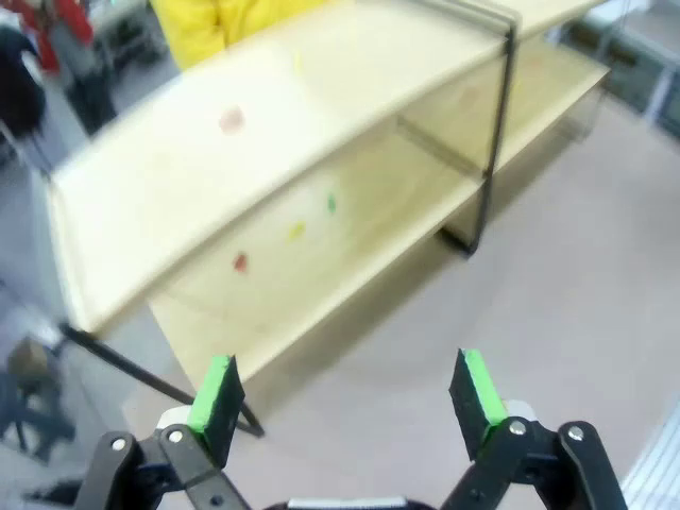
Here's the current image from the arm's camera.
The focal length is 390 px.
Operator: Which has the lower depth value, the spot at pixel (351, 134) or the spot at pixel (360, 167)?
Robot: the spot at pixel (351, 134)
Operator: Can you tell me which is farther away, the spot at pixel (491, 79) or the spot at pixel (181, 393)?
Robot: the spot at pixel (491, 79)
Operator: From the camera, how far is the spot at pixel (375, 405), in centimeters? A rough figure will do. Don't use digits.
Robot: forty-eight centimetres
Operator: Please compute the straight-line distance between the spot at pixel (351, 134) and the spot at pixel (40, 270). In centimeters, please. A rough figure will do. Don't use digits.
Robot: two hundred fifty-six centimetres
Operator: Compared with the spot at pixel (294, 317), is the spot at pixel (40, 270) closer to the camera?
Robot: no
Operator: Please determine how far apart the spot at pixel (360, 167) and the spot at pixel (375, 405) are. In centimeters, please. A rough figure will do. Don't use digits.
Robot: thirty-one centimetres
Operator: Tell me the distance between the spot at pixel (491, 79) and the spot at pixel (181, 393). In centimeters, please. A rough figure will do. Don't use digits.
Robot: sixty centimetres
